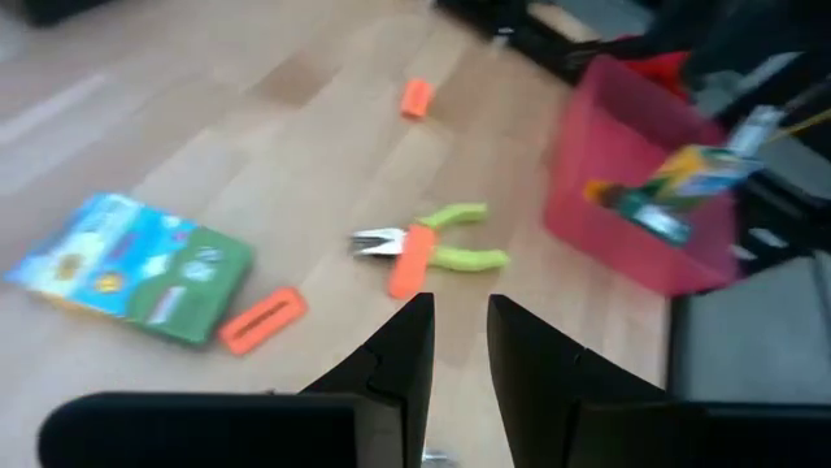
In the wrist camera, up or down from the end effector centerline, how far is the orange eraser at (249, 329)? Estimate: 0.099 meters down.
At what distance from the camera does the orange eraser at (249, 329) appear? That's 0.283 meters.
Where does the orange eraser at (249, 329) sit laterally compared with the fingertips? 0.125 meters to the left, more or less.
